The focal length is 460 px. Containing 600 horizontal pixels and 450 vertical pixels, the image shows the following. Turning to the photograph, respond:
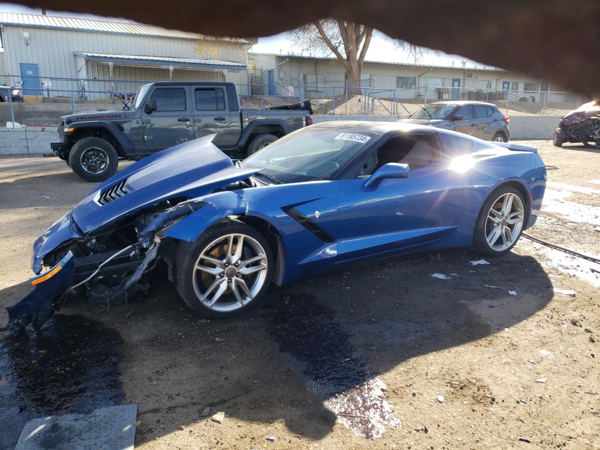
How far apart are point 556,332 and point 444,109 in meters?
10.5

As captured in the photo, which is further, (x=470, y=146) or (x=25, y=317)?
(x=470, y=146)

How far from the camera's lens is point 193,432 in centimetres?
228

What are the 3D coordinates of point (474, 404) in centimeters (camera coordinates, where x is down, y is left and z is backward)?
(99, -96, -252)

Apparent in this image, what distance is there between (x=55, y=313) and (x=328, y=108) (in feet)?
61.9

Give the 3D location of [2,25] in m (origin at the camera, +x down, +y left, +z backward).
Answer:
(-0.36, 0.53, -0.82)

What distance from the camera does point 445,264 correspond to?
460 cm

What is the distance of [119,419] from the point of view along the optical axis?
2.35 meters

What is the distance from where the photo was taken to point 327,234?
373 centimetres

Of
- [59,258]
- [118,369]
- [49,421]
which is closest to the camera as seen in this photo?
[49,421]

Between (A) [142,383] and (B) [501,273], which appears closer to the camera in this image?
(A) [142,383]

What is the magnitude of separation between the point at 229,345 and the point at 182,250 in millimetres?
752

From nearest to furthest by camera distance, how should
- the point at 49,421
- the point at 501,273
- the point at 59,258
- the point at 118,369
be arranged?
the point at 49,421 < the point at 118,369 < the point at 59,258 < the point at 501,273

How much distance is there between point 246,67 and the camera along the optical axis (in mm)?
1640

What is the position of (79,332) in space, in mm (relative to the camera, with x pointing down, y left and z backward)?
(747, 1531, -3170)

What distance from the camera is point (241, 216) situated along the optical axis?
11.3 ft

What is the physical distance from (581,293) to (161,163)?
3926 mm

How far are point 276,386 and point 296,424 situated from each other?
339 millimetres

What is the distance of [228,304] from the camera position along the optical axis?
344cm

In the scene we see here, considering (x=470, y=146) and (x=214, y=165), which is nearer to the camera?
(x=214, y=165)

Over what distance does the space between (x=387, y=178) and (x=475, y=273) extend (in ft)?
4.30

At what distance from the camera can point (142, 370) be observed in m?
2.78

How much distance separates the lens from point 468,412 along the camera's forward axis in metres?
2.45
